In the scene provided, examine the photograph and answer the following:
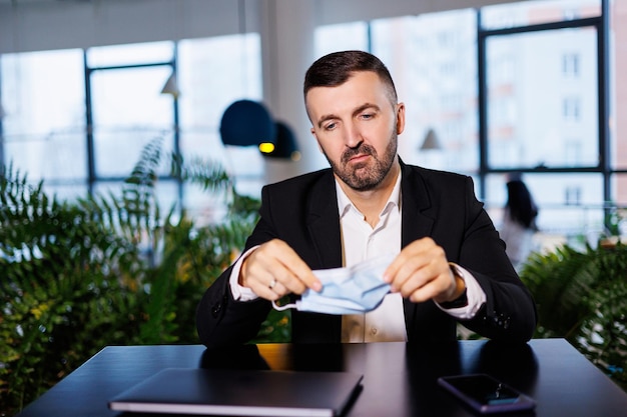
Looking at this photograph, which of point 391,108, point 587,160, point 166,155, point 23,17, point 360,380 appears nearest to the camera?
point 360,380

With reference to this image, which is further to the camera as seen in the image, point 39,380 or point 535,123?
point 535,123

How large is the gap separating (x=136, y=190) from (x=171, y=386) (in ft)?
7.47

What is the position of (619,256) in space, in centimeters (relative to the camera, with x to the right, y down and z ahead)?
(123, 19, 304)

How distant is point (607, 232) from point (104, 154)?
26.8ft

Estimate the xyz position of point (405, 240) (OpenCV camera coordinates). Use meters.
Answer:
(0.26, 0.09, 2.11)

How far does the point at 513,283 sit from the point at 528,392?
25.9 inches

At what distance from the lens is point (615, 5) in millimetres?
8562

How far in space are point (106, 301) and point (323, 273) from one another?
6.05 ft

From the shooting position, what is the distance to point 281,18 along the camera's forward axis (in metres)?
9.29

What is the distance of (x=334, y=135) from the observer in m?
2.11

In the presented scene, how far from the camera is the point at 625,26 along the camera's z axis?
8570mm

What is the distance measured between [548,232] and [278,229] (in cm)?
691

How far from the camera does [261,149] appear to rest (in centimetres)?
598

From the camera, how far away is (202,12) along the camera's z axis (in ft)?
33.8

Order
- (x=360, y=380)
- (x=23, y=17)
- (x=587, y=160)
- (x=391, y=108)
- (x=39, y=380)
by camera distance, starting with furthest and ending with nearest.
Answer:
(x=23, y=17)
(x=587, y=160)
(x=39, y=380)
(x=391, y=108)
(x=360, y=380)

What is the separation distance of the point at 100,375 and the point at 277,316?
1516mm

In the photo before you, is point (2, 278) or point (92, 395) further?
point (2, 278)

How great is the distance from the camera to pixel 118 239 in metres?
3.34

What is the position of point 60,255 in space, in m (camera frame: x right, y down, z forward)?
(-1.08, 0.20, 3.22)

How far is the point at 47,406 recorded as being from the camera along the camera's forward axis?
4.36ft

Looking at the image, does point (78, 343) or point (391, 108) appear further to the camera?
point (78, 343)

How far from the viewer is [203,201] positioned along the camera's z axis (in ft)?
35.2
